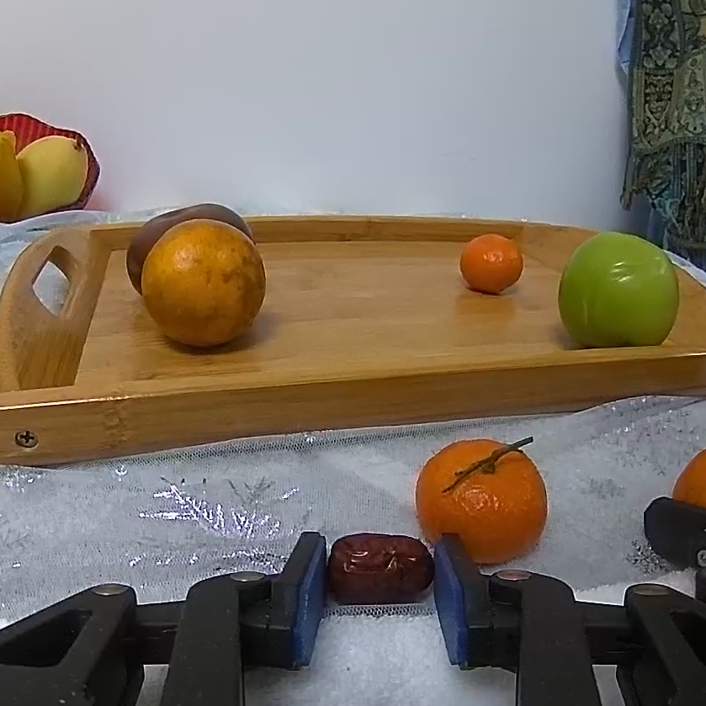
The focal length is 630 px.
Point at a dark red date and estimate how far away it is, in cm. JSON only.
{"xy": [370, 566], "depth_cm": 14.6}
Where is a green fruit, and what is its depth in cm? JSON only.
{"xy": [618, 285], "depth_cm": 26.1}
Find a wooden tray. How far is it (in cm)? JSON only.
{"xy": [370, 327], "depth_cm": 30.1}
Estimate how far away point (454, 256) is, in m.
0.435
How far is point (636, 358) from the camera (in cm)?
25.2
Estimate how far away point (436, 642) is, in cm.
14.5
